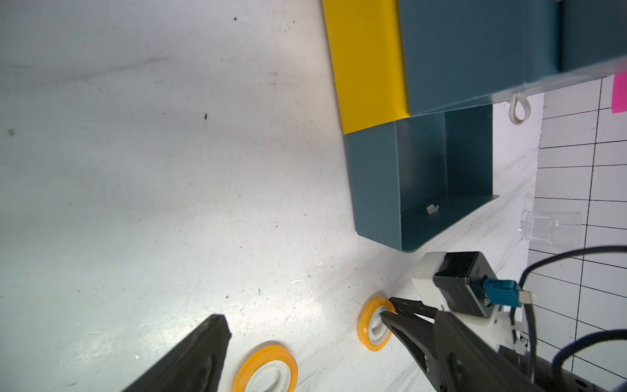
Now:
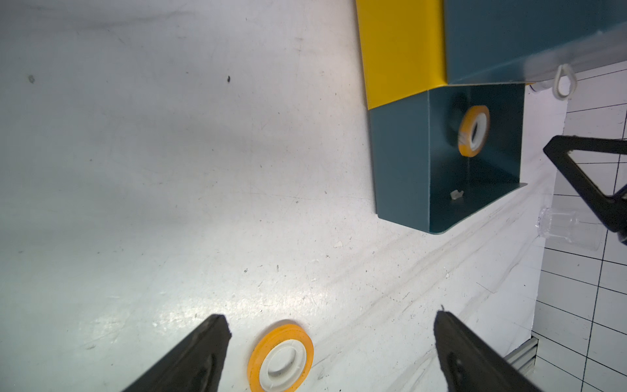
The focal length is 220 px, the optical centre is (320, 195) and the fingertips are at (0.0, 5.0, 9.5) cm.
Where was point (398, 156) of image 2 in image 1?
[372, 178]
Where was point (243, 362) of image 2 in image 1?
[228, 386]
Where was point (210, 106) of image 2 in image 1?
[187, 143]
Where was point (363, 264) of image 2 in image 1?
[346, 280]
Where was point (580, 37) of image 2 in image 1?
[512, 85]
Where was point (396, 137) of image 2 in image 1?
[370, 160]
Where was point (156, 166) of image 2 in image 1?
[135, 204]
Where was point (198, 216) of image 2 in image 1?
[178, 247]
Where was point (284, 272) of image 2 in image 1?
[266, 295]
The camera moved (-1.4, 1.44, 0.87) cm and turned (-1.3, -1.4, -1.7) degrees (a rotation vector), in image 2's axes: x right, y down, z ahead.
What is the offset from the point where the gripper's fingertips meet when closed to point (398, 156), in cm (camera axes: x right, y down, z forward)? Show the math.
In image 1: (372, 178)
Lens distortion: small
Corrected for the turn = (372, 178) rotated by (1.3, 1.4, 1.7) degrees = (378, 174)
Disparity in x = 378 − 398 = -20 px
Pixels from centre = 378 − 320 = 58 px
Depth = (focal length × move right − pixels from centre × move ahead) / disparity = (220 × (-1.4) − 58 × 0.87) / (-20) = (-308 − 50.46) / (-20) = -358.46 / (-20) = 17.9 cm
Right of the camera ≈ 6.3 cm
Down from the camera ≈ -3.0 cm
From the fingertips = (right, down, depth) − fingertips = (6.3, -3.0, 17.9) − (0.0, 5.0, 9.5) = (6.3, -8.0, 8.4) cm
Between the fingers? no
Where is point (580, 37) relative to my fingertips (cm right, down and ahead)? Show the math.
In image 1: (512, 85)
Lens distortion: small
Corrected for the turn = (512, 85) rotated by (1.3, 1.4, 1.7) degrees = (527, 82)
Disparity in x = 527 − 580 = -53 px
Pixels from centre = 527 − 320 = 207 px
Depth = (focal length × move right − pixels from centre × move ahead) / disparity = (220 × (-1.4) − 207 × 0.87) / (-53) = (-308 − 180.09) / (-53) = -488.09 / (-53) = 9.2 cm
Right of the camera ≈ 10.9 cm
Down from the camera ≈ -6.3 cm
From the fingertips = (right, down, depth) − fingertips = (10.9, -6.3, 9.2) − (0.0, 5.0, 9.5) = (10.9, -11.3, -0.3) cm
Between the fingers? no
